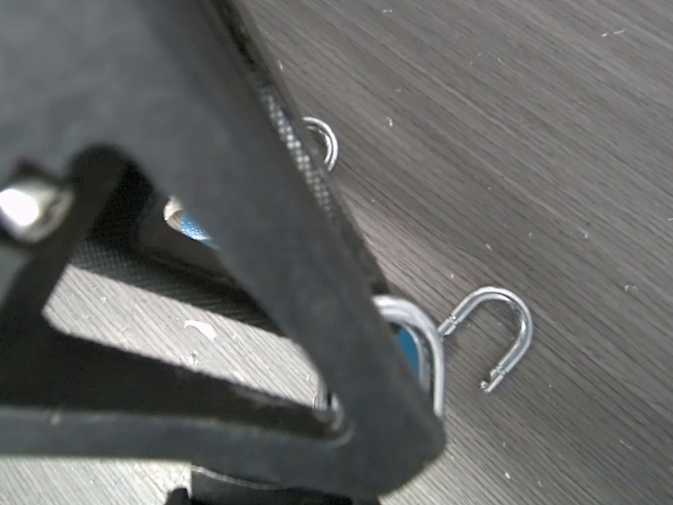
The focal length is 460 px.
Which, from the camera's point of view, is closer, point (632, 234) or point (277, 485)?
point (277, 485)

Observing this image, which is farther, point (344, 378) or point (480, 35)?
point (480, 35)

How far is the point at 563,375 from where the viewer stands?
0.654 feet

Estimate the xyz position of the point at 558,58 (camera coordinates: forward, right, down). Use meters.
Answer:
(0.220, 0.096, -0.081)

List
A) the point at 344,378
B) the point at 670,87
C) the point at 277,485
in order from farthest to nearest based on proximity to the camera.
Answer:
the point at 670,87 > the point at 277,485 > the point at 344,378

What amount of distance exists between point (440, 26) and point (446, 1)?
0.012 m

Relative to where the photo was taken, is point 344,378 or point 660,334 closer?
point 344,378

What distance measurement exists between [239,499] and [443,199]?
15.9 centimetres

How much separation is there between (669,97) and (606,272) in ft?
0.249

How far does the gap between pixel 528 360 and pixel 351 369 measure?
0.160 m

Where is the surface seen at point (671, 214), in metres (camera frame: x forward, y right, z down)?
(0.207, 0.134, -0.015)

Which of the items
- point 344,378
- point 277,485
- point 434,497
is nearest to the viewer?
point 344,378

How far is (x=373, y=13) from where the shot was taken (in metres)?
0.229

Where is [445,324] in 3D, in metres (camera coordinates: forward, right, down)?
(0.203, 0.044, 0.029)

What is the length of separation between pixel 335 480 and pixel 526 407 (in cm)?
15.0

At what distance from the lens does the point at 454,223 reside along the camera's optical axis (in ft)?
0.693

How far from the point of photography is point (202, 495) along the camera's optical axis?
0.272 ft

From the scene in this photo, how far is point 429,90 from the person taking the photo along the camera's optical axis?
221 millimetres

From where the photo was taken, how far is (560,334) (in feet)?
0.662

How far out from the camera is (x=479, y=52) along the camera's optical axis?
0.223 m

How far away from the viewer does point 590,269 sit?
20.5cm

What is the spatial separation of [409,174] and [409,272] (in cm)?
4.2

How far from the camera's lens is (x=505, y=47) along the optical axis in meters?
0.222
